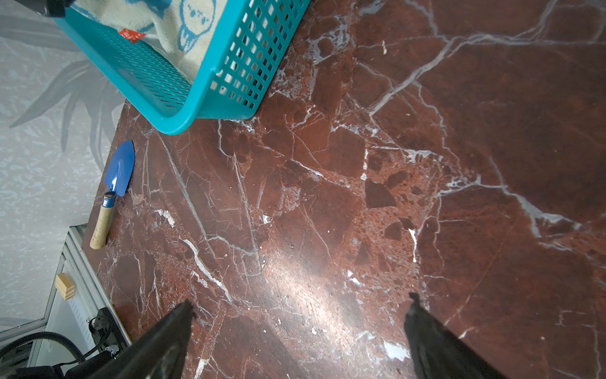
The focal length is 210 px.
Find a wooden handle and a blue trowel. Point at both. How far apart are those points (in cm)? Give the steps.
Wooden handle: pixel (102, 228), depth ≈ 40.4 cm
Blue trowel: pixel (118, 172), depth ≈ 39.0 cm
Offset across the image ≈ 10.6 cm
Depth offset = 40.4 − 39.0 = 1.4 cm
Distance = √(offset across the image² + depth offset²) = √(10.6² + 1.4²) = 10.7 cm
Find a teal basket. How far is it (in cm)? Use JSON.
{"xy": [257, 25], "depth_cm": 17.7}
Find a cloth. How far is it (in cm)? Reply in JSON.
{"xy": [177, 24], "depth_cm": 25.3}
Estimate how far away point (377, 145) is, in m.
0.199
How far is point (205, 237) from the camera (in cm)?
30.1
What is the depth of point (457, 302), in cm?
17.1
